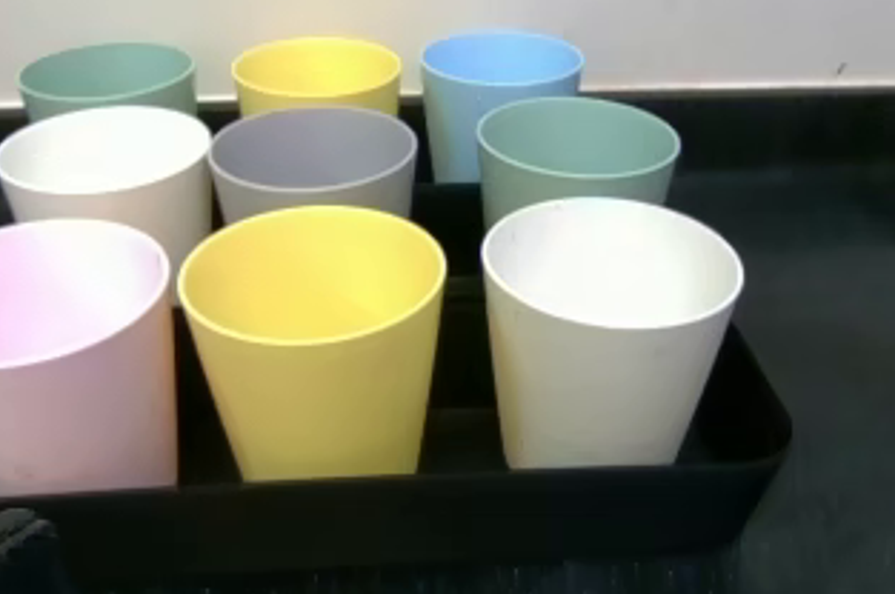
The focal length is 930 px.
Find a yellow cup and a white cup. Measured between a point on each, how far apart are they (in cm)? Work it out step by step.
Yellow cup: at (310, 284), depth ≈ 29.6 cm
White cup: at (616, 275), depth ≈ 29.9 cm
Offset in the image plane ≈ 9.8 cm
Depth offset = 29.9 − 29.6 = 0.3 cm
Straight-line distance = √(offset in the image plane² + depth offset²) = √(9.8² + 0.3²) = 9.8 cm
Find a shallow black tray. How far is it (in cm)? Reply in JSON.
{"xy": [467, 512], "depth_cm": 26.7}
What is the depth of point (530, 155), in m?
0.361
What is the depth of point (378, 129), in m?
0.357
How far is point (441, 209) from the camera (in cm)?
38.9
